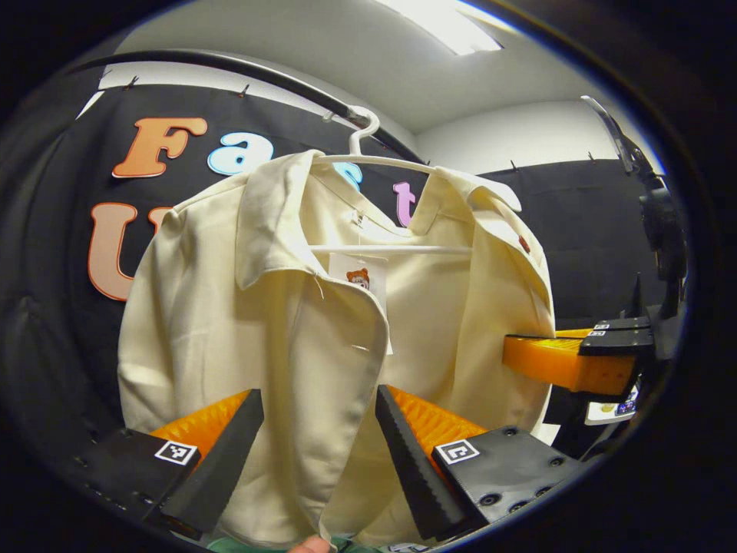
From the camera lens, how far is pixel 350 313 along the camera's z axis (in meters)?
0.148

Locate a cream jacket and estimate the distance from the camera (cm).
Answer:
(228, 307), 14.9 cm

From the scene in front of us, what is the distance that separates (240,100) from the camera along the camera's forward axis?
61.5cm

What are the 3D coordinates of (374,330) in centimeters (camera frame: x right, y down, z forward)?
(0.4, 3.7, 14.6)

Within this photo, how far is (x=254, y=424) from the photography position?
10.1 cm

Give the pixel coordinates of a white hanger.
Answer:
(361, 158)

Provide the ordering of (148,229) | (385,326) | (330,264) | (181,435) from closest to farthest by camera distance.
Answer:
(181,435) → (385,326) → (330,264) → (148,229)

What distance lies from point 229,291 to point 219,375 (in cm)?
7.0

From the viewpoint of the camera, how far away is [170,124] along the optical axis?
455 mm

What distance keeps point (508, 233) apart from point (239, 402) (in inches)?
7.75

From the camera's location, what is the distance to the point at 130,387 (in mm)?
116

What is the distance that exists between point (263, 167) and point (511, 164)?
2279mm

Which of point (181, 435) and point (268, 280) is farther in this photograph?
point (268, 280)

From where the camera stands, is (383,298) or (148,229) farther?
(148,229)

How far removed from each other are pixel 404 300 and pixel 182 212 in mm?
211

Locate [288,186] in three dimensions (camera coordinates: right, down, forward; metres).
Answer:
(-0.056, -0.076, 0.162)

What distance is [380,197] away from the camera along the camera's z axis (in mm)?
992

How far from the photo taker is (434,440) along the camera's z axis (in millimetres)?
78

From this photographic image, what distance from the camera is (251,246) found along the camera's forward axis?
5.86 inches

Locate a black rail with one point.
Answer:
[259, 73]
